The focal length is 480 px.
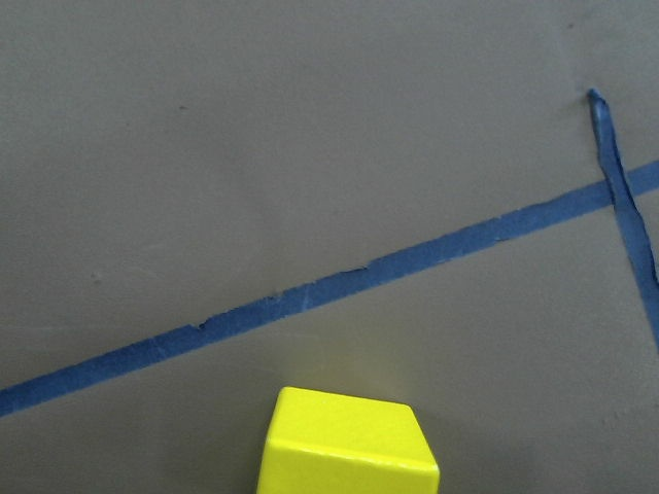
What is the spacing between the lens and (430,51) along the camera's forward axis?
0.575ft

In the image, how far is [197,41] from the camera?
0.174m

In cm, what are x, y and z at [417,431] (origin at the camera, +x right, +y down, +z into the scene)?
(2.8, 5.9, 15.5)

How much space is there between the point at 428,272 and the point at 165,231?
9.9cm

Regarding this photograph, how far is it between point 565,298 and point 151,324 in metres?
0.155

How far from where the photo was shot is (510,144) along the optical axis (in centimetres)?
17.7

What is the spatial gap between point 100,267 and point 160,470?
80 millimetres

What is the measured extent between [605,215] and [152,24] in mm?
181

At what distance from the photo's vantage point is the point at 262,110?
0.176m

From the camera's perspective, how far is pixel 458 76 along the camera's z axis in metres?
0.176

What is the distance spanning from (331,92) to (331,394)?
0.365 feet

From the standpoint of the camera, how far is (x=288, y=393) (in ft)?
0.562

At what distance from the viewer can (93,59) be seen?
0.174 metres

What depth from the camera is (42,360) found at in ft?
0.587

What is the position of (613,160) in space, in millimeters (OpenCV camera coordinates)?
(105, -33, 178)

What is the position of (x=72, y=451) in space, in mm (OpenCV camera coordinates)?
(-97, 76, 181)

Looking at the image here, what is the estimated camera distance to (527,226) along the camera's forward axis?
0.178 meters
